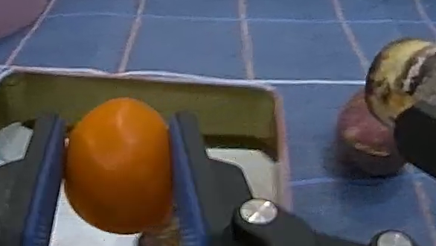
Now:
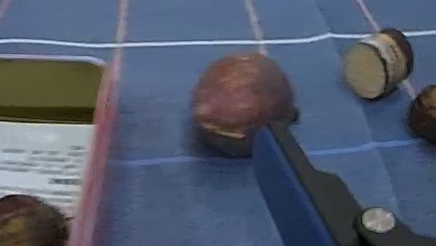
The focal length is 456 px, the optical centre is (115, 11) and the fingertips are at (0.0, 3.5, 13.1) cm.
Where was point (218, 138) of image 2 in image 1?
[365, 158]
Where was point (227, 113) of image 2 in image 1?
[374, 134]
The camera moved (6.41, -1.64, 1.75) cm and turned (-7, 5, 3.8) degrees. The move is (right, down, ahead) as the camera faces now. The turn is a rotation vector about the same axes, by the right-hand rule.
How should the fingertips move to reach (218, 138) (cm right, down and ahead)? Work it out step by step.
Same point in image 1: (365, 158)
Lens distortion: too large to triangulate
Depth by eye: about 19.5 cm
Right of the camera: about 4.6 cm
Down from the camera: about 5.7 cm
Offset = (right, down, depth) - fingertips = (4.6, 5.7, 19.5) - (0.0, 3.5, 13.1) = (4.6, 2.2, 6.4) cm
Between the fingers? no
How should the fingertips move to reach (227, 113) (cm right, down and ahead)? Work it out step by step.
Same point in image 1: (374, 134)
Lens distortion: too large to triangulate
Depth by eye: about 19.1 cm
Right of the camera: about 4.9 cm
Down from the camera: about 4.4 cm
Offset = (right, down, depth) - fingertips = (4.9, 4.4, 19.1) - (0.0, 3.5, 13.1) = (4.9, 0.9, 6.0) cm
Between the fingers? no
